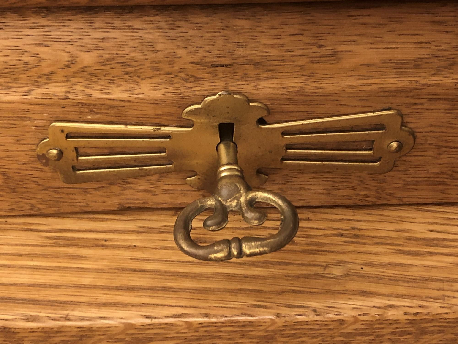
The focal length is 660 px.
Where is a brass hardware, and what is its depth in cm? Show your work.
Pixel: (229, 163)
Edges: (44, 163), (413, 144)
Span in the image = sqrt((413 - 44)^2 + (163 - 144)^2) = 369 px
True span ≈ 10.5 cm
Distance from the camera = focal length * true span / span in the image = 660 * 10.5 / 369 = 18.8 cm
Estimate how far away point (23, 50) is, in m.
0.17
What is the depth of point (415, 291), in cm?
19.4
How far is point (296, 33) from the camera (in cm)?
17.1
